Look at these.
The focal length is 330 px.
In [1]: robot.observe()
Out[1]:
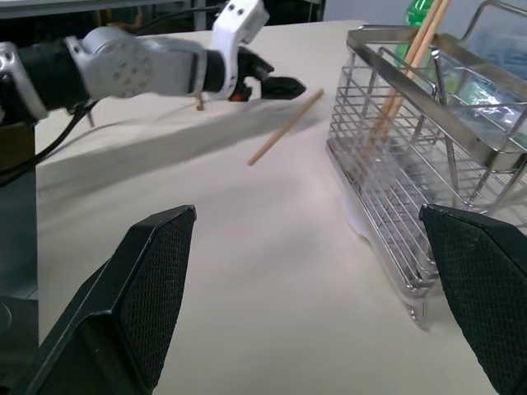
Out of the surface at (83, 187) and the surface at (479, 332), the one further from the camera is the surface at (83, 187).
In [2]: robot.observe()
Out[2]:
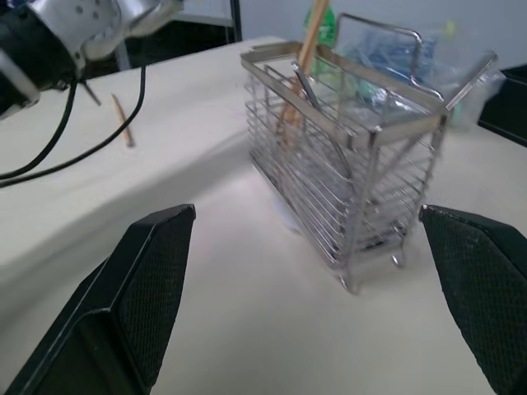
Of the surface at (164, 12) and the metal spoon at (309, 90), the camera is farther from the surface at (164, 12).
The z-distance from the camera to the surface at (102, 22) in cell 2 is 10.4 inches.
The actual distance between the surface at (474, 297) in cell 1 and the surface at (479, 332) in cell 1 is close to 0.3 inches.
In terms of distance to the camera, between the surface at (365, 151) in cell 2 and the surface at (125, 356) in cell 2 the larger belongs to the surface at (365, 151) in cell 2.
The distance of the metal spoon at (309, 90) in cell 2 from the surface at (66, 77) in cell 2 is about 8.0 inches.
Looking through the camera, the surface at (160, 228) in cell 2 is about 3.0 inches away.
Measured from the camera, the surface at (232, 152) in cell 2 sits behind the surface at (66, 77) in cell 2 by 7.4 inches.
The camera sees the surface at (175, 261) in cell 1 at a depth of 3.3 inches.
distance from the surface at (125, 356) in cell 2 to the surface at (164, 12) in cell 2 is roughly 11.9 inches
